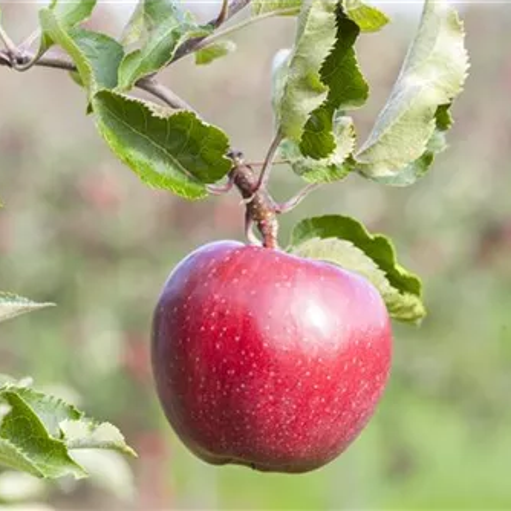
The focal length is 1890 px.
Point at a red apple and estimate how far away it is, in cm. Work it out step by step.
Position in the image: (268, 355)
Endpoints: (155, 318), (381, 392)
Span in pixels = sqrt((381 - 155)^2 + (392 - 318)^2) = 238 px
Real span: about 8.0 cm
Distance from the camera = focal length * real span / span in pixels = 1890 * 8.0 / 238 = 63.5 cm
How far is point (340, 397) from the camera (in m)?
0.64
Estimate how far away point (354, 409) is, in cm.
65.2
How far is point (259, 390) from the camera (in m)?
0.63
